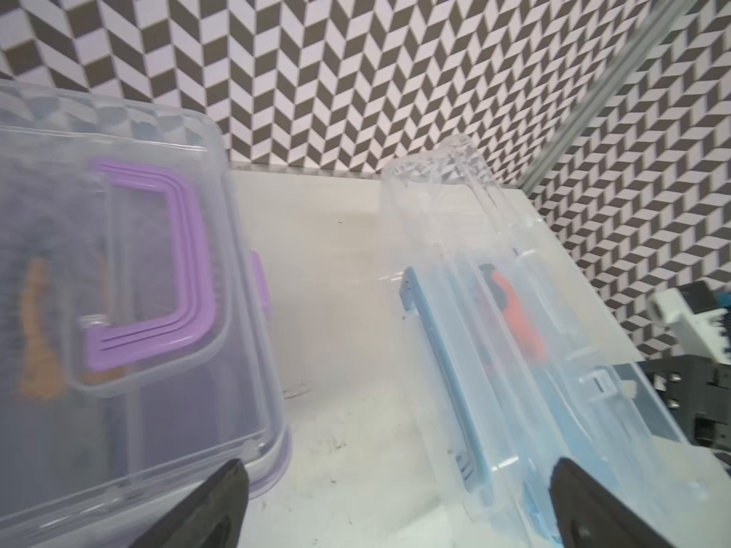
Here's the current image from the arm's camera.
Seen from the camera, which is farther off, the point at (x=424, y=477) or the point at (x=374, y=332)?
the point at (x=374, y=332)
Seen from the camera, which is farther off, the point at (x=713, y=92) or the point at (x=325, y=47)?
the point at (x=713, y=92)
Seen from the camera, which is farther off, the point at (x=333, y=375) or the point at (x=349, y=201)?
the point at (x=349, y=201)
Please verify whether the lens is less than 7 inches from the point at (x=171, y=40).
no
